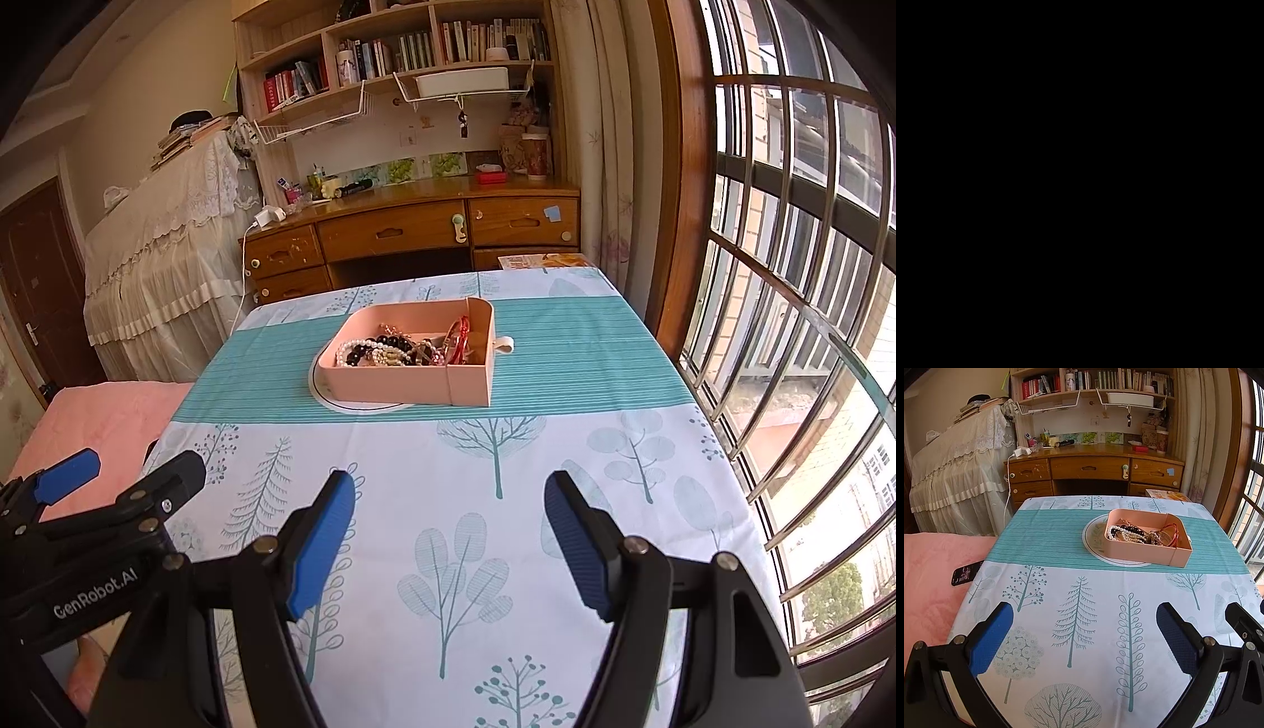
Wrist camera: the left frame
[INFO] depth to the point at (199, 380): 439mm.
[INFO] the white plate at (323, 393) depth value: 375mm.
[INFO] the pink box at (392, 385) camera distance: 330mm.
